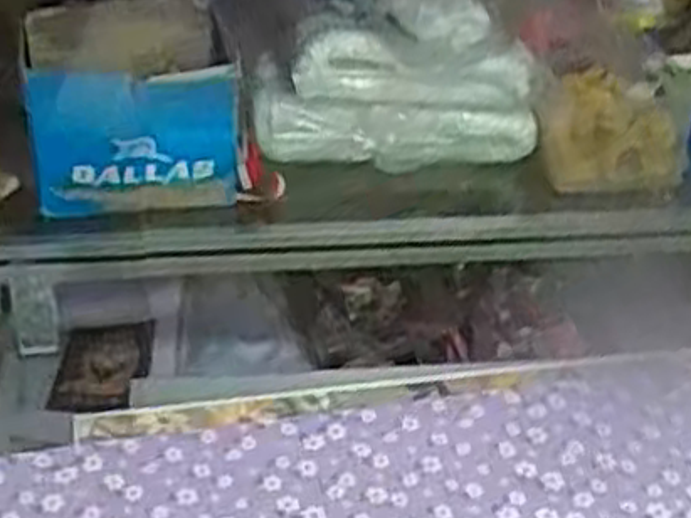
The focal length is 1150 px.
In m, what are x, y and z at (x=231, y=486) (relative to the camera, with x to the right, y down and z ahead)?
(-0.050, 0.100, 0.507)

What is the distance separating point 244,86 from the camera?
0.676m

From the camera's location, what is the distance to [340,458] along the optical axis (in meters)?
0.524

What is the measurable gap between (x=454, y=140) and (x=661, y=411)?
260mm

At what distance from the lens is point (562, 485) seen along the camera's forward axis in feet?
1.693

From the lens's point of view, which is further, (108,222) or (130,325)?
(130,325)

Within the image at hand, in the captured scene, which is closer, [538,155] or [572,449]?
[572,449]

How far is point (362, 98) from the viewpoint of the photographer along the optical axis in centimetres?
70.8

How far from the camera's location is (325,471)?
51.7cm

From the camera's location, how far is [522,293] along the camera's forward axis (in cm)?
90.1

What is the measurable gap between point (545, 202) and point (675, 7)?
0.767 ft

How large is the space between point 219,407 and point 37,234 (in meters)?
0.210

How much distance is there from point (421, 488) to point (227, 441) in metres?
0.092

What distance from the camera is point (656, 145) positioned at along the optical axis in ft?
2.404

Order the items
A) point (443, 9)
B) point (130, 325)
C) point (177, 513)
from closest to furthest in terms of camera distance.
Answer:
point (177, 513) < point (443, 9) < point (130, 325)

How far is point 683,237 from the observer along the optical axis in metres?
0.751

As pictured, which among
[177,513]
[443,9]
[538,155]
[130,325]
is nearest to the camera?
[177,513]

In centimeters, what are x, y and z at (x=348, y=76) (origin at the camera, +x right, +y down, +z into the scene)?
(0.2, -11.1, 69.9)

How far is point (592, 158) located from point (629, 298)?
210mm

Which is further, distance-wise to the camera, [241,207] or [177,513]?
[241,207]

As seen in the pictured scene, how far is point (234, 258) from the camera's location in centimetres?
68.8

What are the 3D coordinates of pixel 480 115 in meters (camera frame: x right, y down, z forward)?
(0.086, -0.092, 0.731)

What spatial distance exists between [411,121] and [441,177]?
7.2cm
